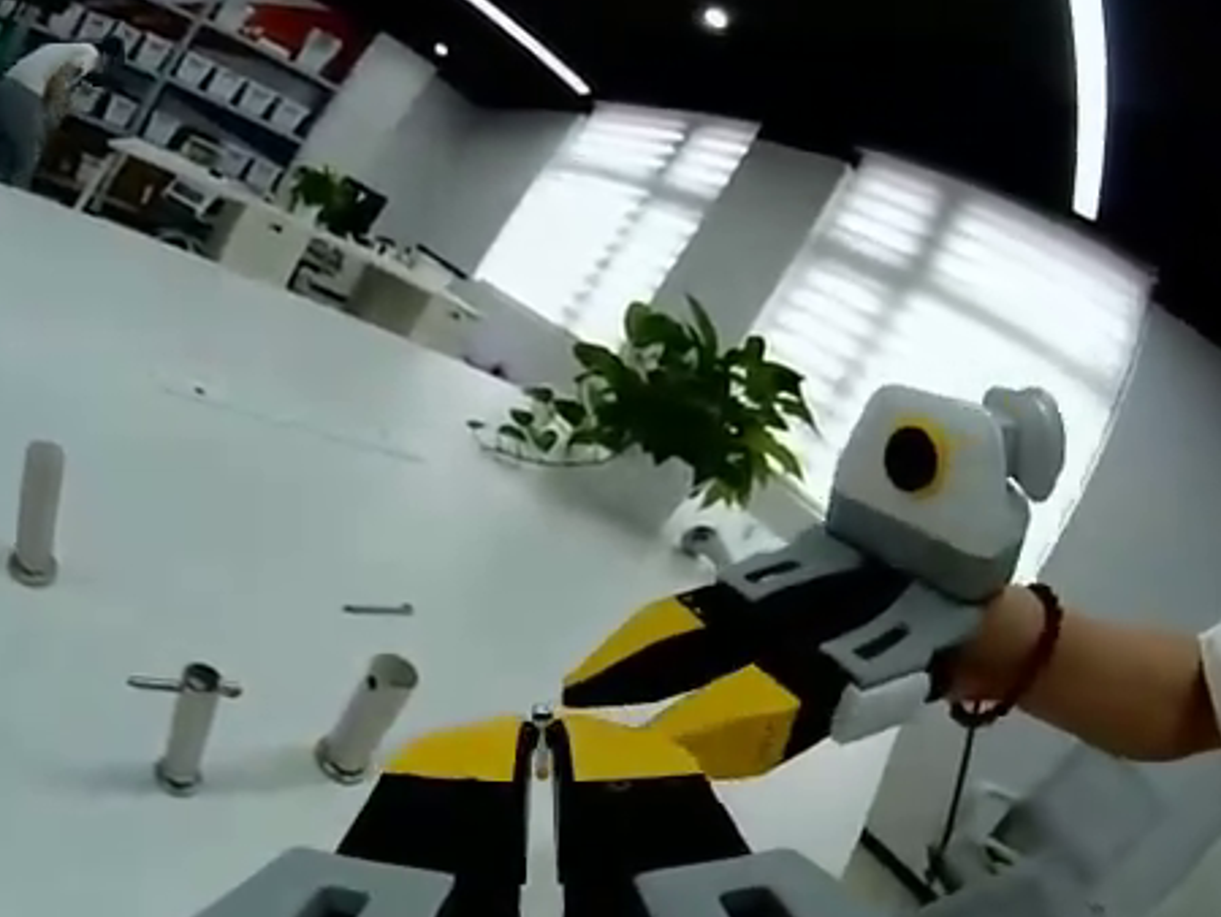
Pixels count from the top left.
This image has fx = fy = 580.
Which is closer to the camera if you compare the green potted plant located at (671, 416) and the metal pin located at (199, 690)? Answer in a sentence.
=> Comparing the green potted plant located at (671, 416) with the metal pin located at (199, 690), the nearer to the camera is the metal pin.
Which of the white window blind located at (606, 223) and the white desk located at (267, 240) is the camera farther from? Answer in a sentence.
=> Depth comparison of the white window blind located at (606, 223) and the white desk located at (267, 240): the farther is the white window blind.
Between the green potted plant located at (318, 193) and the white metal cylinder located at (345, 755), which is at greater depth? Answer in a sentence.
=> Seen from the camera, of the green potted plant located at (318, 193) and the white metal cylinder located at (345, 755) the further one is the green potted plant.
